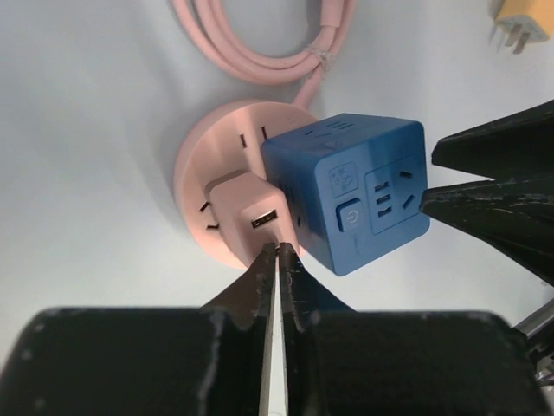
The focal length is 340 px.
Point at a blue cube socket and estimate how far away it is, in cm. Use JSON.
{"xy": [349, 171], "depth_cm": 14.0}
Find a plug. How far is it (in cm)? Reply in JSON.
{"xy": [528, 19], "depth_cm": 24.1}
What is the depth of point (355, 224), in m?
0.148
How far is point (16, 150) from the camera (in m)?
0.162
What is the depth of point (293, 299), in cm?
8.5
